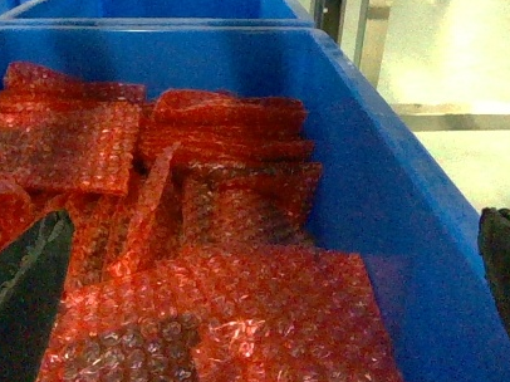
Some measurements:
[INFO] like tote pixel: [407, 195]
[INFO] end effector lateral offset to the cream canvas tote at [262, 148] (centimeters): cream canvas tote not found
